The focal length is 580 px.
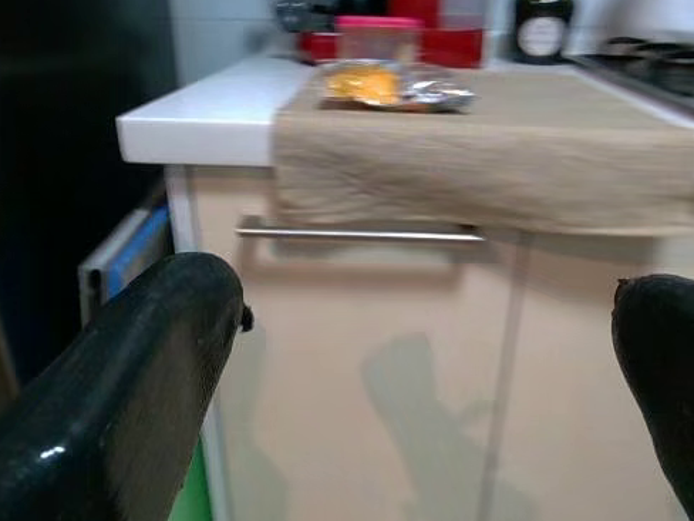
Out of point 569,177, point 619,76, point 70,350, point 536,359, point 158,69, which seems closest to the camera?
point 70,350

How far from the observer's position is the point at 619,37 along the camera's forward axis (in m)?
0.745

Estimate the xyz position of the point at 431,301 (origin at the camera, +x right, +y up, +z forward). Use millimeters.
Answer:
(73, -34, 491)

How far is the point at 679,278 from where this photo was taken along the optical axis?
8.8cm

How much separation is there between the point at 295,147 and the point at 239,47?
581 mm

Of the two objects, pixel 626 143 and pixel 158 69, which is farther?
pixel 158 69

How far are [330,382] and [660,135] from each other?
340 mm

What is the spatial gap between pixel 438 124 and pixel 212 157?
0.167m

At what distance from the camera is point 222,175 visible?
1.446 feet

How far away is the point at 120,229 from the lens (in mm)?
453

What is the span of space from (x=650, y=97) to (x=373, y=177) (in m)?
0.337

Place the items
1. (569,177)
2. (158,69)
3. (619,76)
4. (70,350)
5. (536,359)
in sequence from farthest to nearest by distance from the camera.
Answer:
(158,69) > (619,76) > (536,359) > (569,177) > (70,350)

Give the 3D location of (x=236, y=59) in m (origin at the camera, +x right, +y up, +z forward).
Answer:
(-0.176, 0.323, 0.922)

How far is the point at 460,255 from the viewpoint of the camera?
469mm

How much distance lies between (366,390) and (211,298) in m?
0.461

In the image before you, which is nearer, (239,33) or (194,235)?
(194,235)

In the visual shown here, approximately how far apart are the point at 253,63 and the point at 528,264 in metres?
0.495

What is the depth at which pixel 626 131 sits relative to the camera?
1.354 ft

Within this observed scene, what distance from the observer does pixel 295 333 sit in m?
0.508

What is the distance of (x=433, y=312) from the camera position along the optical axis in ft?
1.627

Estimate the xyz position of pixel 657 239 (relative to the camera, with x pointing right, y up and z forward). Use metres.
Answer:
(0.255, 0.017, 0.459)

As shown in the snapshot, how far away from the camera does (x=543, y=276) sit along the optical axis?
0.479 meters

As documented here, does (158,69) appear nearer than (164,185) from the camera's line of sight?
No
